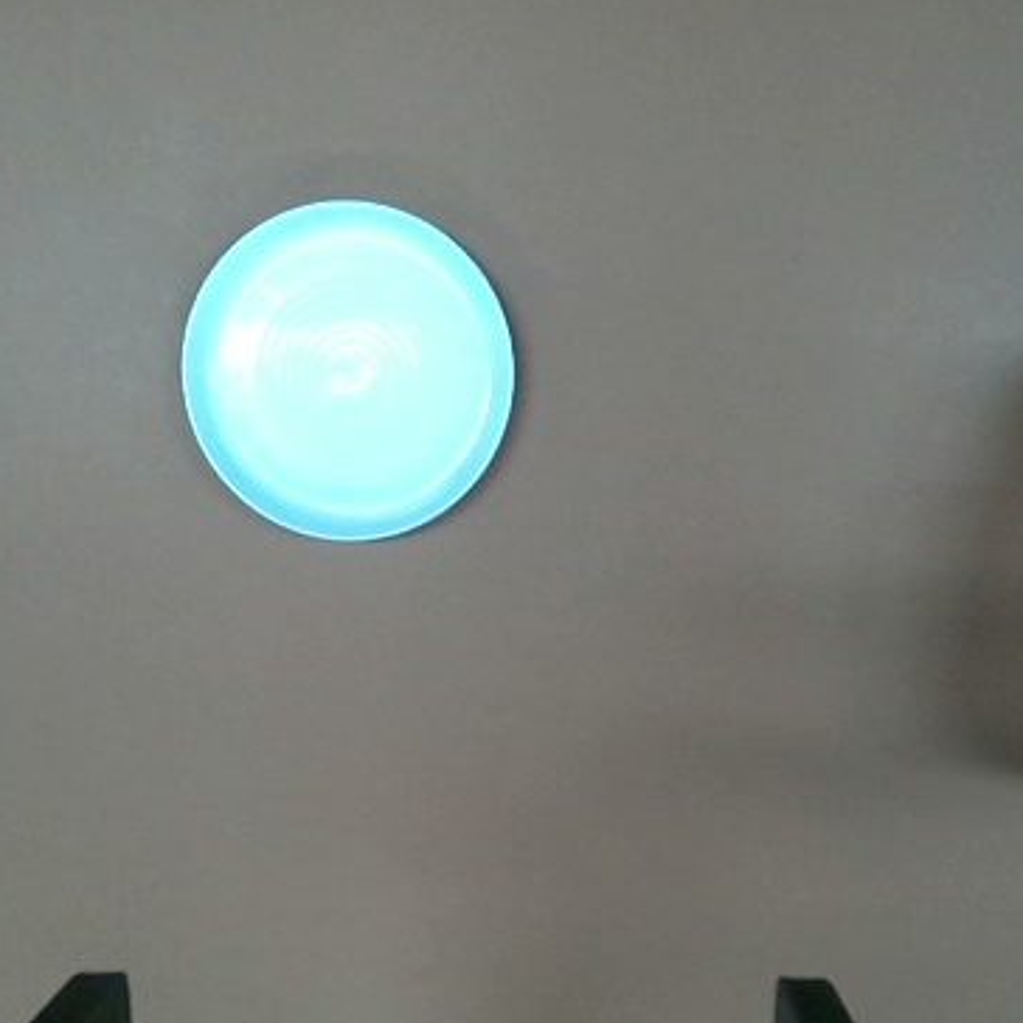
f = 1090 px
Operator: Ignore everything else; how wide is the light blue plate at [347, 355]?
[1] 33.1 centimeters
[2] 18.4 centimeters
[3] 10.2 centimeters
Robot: 2
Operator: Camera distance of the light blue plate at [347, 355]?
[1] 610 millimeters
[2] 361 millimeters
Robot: 1
